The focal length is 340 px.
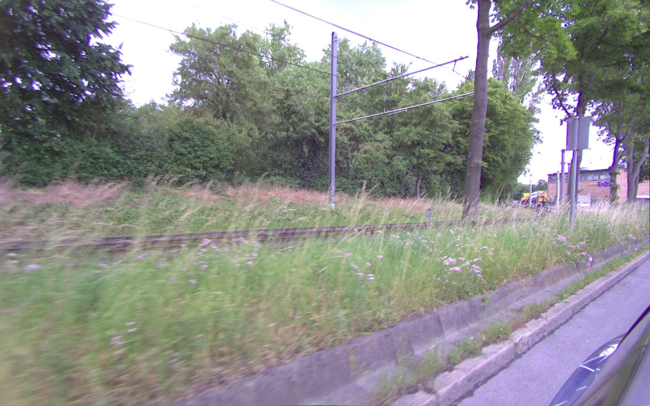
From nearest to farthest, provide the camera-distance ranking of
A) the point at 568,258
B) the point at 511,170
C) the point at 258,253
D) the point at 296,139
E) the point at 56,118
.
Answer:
1. the point at 568,258
2. the point at 258,253
3. the point at 56,118
4. the point at 296,139
5. the point at 511,170

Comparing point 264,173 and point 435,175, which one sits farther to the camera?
point 435,175

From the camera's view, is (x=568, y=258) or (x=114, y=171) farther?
(x=114, y=171)

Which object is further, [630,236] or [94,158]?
[94,158]

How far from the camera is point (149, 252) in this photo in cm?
936

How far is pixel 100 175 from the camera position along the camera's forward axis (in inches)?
567

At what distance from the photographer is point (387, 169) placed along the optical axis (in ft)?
87.2

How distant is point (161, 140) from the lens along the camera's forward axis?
16.4 meters

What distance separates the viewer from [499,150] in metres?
35.2

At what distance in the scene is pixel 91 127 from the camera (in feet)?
46.6

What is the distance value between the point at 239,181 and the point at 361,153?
9.69 metres

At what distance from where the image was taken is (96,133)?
48.7 feet

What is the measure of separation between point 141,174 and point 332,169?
13653mm

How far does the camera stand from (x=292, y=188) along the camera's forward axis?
68.3ft

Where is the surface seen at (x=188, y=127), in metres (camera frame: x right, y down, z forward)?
(-6.59, -3.46, 16.74)

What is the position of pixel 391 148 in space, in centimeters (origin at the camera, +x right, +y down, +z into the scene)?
(579, -398, 2750)

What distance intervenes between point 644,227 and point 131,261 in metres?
16.0

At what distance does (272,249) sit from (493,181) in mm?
39954

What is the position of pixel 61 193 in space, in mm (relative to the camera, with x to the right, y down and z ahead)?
(-9875, -199, 12787)

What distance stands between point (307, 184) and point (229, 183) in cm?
572

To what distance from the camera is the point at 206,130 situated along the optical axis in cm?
1730

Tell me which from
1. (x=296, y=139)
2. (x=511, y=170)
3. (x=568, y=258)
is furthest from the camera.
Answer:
(x=511, y=170)

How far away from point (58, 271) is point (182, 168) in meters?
10.6
